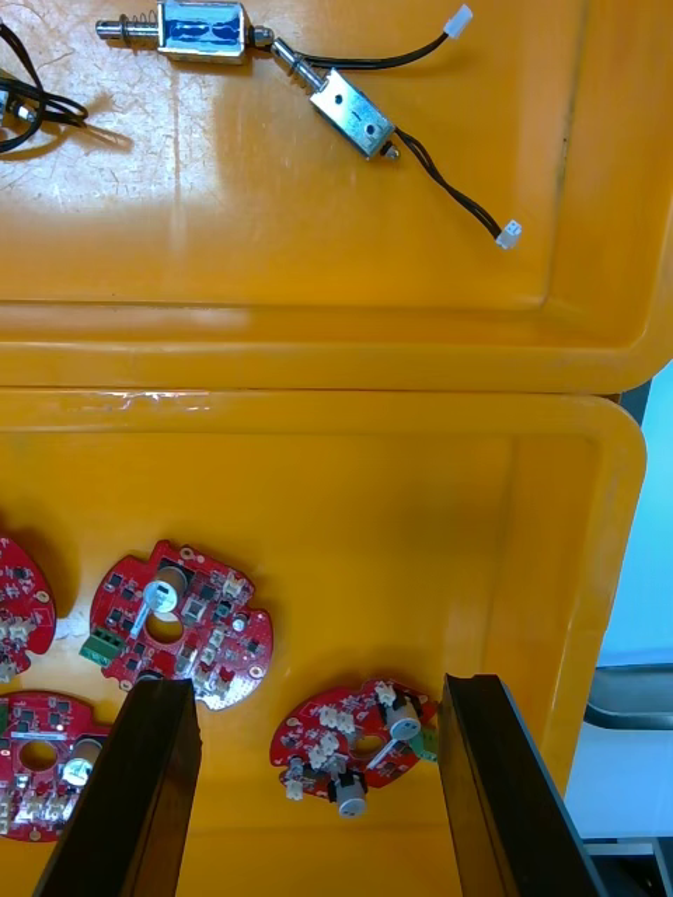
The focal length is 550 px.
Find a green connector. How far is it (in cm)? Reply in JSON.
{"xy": [101, 646], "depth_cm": 26.2}
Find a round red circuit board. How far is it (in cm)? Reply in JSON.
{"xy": [225, 649], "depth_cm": 26.6}
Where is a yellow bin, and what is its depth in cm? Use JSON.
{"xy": [356, 537], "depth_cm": 26.6}
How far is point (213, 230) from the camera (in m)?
0.22
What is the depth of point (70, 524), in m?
0.26
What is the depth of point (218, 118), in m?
0.21
